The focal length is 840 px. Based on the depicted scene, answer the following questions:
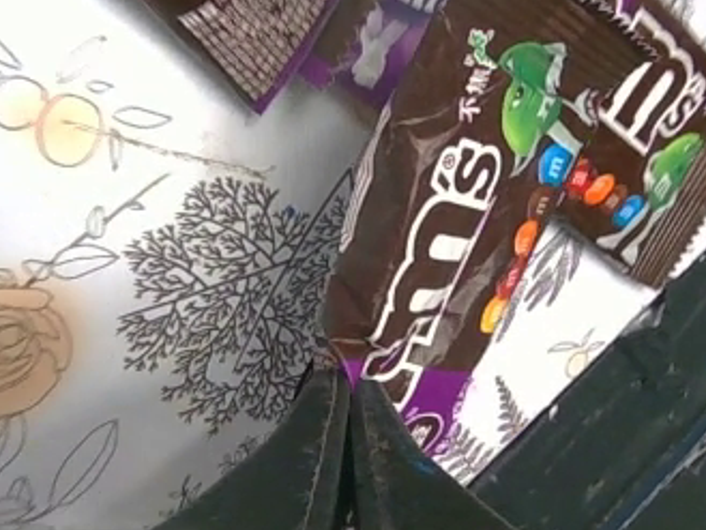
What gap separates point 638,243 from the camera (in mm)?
229

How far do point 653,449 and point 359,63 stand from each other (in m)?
0.18

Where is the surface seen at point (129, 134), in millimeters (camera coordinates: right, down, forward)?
(-41, -24, 155)

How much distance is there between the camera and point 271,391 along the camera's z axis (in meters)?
0.19

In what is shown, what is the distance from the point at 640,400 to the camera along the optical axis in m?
0.27

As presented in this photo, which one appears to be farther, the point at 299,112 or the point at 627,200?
the point at 627,200

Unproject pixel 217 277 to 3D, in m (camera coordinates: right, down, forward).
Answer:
(-0.027, 0.003, 0.172)

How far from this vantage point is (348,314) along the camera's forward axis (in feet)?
0.45

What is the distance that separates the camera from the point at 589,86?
0.508ft

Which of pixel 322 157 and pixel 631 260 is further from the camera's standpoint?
pixel 631 260

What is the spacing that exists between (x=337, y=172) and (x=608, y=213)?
0.08m

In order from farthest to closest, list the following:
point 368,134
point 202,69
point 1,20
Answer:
point 368,134, point 202,69, point 1,20

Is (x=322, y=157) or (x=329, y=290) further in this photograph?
(x=322, y=157)

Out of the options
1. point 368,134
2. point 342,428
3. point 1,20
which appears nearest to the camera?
point 342,428

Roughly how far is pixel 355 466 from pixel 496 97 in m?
0.07

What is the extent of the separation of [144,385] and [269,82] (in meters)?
0.07

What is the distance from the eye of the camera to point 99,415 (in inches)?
6.54

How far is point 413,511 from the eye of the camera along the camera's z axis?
0.279 feet

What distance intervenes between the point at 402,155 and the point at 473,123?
1.3 cm

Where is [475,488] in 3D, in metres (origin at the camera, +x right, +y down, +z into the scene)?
(0.034, 0.063, 0.235)

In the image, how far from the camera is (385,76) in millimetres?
170

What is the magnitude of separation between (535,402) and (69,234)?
0.14 m

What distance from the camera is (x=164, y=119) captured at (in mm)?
158
